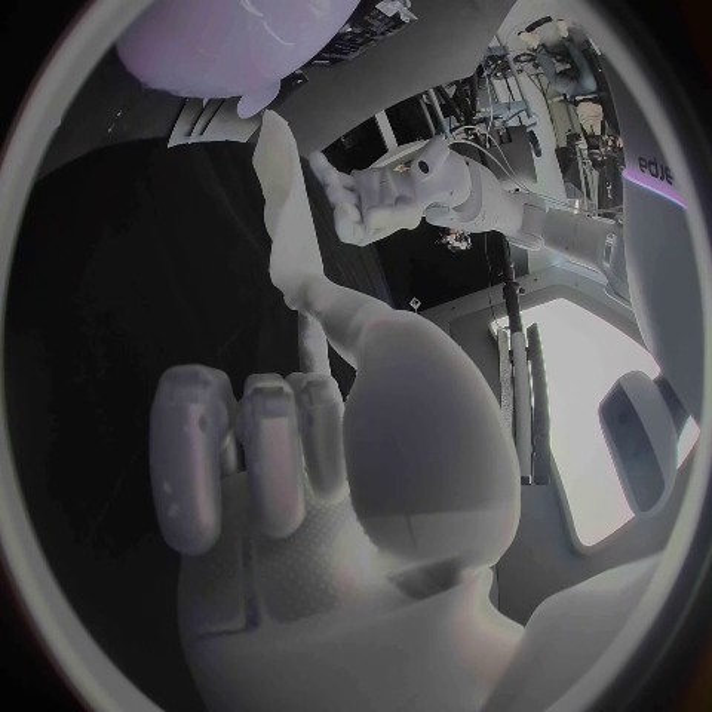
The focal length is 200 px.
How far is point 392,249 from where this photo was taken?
103.41 inches

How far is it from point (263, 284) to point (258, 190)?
0.396m

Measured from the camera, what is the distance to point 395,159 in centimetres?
110.9

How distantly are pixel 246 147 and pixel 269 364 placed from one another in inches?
34.02

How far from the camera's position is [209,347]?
19.66 inches

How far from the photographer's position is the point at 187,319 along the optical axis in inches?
17.49

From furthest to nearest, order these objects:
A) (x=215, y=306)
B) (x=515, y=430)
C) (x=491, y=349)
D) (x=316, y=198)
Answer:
(x=491, y=349)
(x=316, y=198)
(x=215, y=306)
(x=515, y=430)

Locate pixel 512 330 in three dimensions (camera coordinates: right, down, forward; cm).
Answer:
(50.0, -6.1, 49.5)

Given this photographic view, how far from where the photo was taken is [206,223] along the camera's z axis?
20.26 inches

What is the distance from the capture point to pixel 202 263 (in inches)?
19.63

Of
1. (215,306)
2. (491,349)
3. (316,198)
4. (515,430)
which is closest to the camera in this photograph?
(515,430)

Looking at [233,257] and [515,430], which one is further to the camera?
[233,257]

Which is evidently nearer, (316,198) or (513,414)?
(513,414)

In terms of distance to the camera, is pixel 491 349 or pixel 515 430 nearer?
pixel 515 430

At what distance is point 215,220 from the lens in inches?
21.57

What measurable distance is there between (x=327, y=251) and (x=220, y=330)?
0.880 meters

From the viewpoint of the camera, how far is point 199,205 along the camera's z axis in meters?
0.487

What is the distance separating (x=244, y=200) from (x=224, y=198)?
0.100 meters

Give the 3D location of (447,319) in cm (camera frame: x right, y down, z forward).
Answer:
(129.9, -37.9, 247.8)

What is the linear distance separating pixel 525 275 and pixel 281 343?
3.181 meters

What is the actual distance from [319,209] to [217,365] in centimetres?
113.4

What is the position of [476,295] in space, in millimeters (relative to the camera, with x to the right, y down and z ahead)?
(1818, -680, 2486)

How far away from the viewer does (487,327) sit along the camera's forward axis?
6.464 feet
